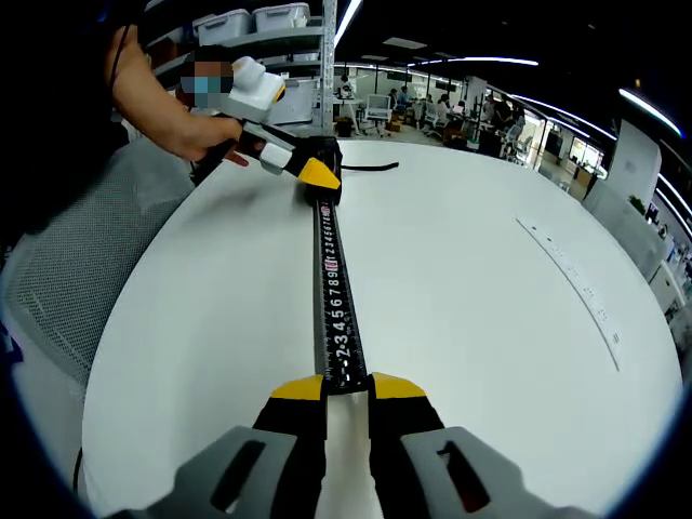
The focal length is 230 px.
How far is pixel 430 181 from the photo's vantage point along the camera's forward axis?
38.4 centimetres

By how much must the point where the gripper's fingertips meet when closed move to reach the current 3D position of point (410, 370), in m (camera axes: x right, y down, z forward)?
(0.037, 0.008, 0.015)

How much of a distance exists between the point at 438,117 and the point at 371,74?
2.07 m

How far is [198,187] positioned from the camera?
368 mm

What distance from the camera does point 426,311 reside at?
0.18m

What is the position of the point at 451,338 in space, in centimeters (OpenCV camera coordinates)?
(7.8, 5.5, 15.8)

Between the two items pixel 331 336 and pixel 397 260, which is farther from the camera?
pixel 397 260

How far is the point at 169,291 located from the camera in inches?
7.01

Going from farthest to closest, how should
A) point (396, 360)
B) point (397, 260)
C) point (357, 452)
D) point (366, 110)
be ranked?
point (366, 110) → point (397, 260) → point (396, 360) → point (357, 452)

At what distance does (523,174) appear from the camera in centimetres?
57.7

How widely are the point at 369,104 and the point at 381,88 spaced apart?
73.04 inches

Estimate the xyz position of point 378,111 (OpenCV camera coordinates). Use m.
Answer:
(0.520, -2.740, 3.349)

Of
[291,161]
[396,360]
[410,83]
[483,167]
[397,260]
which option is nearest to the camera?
[396,360]

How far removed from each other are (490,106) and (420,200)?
18.446 feet

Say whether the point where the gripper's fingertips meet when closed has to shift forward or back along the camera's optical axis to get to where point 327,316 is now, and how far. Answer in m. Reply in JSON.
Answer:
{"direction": "forward", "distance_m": 0.025}

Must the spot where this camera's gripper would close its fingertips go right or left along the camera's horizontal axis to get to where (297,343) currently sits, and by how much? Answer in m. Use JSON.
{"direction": "left", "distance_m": 0.041}

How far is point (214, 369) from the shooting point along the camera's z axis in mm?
131

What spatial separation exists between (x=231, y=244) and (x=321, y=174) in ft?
0.43

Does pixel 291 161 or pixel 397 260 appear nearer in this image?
pixel 397 260

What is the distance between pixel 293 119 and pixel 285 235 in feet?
3.65

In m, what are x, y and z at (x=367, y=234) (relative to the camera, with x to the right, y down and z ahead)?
(0.019, -0.036, 0.251)

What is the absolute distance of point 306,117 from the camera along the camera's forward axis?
102.9 centimetres

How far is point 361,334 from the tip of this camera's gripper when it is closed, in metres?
0.04

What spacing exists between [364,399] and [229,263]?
0.587 feet

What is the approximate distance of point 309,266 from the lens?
0.692 ft

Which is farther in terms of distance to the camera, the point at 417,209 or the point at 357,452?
the point at 417,209

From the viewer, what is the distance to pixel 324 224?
23.8 cm
